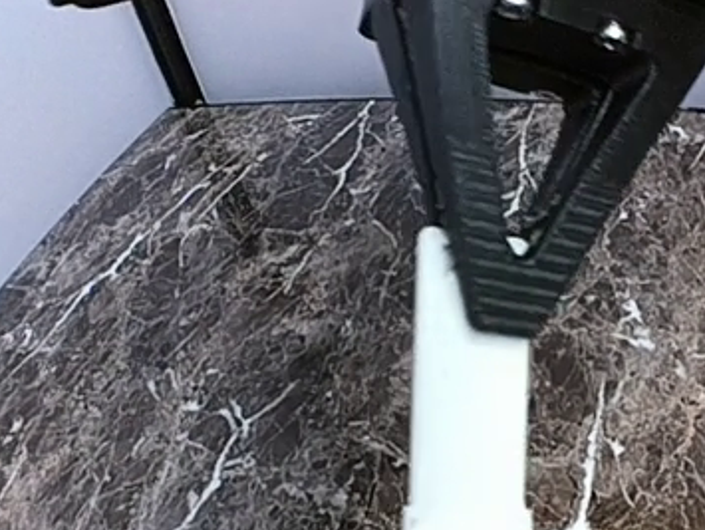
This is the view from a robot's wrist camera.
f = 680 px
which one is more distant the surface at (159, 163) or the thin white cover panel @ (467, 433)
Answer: The surface at (159, 163)
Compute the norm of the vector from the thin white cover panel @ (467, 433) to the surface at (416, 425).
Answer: 1.0 centimeters
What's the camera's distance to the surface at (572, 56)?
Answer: 13.3 centimeters
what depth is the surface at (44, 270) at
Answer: 64.5 centimeters
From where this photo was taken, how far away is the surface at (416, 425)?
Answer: 12.9 centimeters
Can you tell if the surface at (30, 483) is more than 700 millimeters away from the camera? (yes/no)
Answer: No
